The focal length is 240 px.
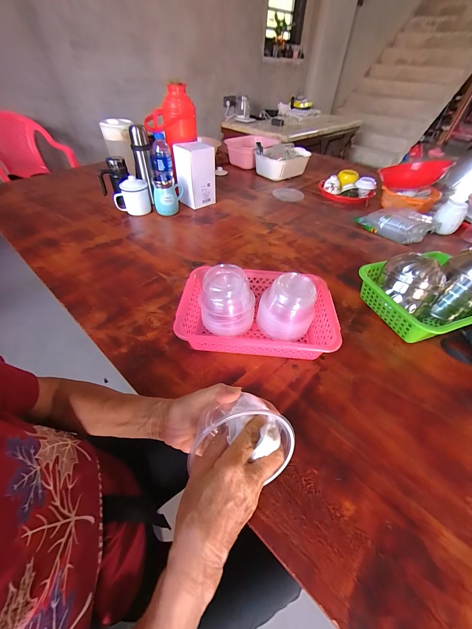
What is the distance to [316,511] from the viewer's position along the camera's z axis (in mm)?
331

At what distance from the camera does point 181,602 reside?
182 millimetres

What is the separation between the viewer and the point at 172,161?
3.025ft

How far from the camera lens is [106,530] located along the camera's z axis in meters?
0.312

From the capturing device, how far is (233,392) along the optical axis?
272 mm

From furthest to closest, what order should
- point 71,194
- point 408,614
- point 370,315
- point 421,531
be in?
point 71,194 > point 370,315 > point 421,531 > point 408,614

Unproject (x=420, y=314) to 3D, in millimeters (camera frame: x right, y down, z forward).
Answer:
(404, 0, 535)

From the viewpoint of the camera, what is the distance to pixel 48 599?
7.70 inches

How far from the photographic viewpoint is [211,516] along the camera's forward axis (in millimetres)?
205

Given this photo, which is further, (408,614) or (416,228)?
(416,228)

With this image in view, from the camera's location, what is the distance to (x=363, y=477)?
36.0 centimetres

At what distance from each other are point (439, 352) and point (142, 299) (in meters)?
0.687

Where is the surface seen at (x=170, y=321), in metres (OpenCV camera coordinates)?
(-0.150, 0.017, 0.560)

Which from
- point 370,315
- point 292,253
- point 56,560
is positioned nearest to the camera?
point 56,560

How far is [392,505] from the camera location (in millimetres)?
339

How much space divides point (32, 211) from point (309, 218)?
1.055 meters

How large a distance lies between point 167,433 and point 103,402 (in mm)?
104

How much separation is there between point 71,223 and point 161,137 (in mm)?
443

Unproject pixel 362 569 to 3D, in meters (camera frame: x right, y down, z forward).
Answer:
(0.151, 0.305, 0.293)

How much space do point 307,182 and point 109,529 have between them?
151.4 cm

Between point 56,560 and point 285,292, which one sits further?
point 285,292

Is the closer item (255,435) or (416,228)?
(255,435)

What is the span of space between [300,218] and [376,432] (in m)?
0.801
